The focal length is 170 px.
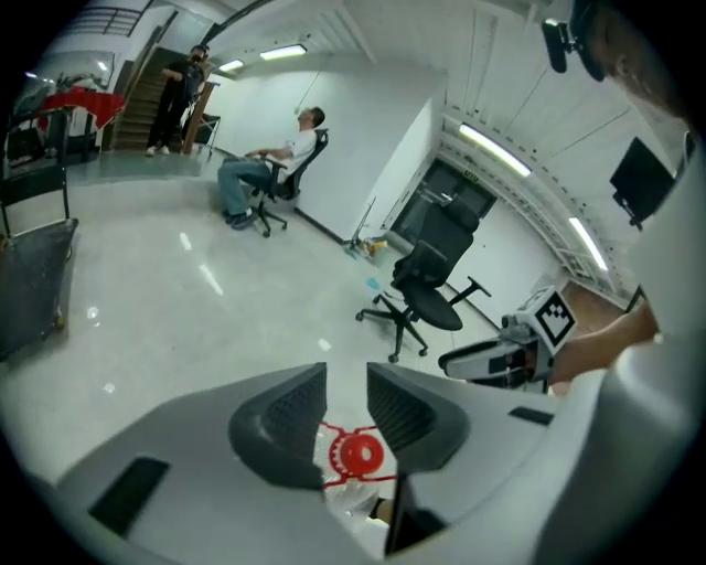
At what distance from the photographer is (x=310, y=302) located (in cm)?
111.0

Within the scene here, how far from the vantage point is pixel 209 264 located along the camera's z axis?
2.906ft

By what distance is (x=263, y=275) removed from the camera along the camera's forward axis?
3.536ft

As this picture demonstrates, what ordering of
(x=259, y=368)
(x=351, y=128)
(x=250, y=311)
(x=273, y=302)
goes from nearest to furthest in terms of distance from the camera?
(x=259, y=368) < (x=250, y=311) < (x=273, y=302) < (x=351, y=128)

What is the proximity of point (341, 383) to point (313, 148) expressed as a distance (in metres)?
1.849

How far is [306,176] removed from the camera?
7.209 ft

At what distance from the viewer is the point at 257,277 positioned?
1.035 metres

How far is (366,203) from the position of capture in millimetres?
2041

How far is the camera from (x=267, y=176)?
1197 millimetres

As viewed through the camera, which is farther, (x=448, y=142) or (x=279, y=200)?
(x=448, y=142)

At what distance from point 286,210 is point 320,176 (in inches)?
28.17

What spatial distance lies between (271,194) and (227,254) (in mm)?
765

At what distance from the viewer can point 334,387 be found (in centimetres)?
72.9

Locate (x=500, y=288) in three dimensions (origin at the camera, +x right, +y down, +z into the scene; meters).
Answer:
(3.893, 0.193, 3.454)

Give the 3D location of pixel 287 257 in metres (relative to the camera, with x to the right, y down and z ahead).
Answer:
(-0.549, -0.205, 1.391)

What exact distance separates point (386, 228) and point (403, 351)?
344.0 centimetres

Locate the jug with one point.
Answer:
(355,454)

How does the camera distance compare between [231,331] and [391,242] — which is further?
[391,242]
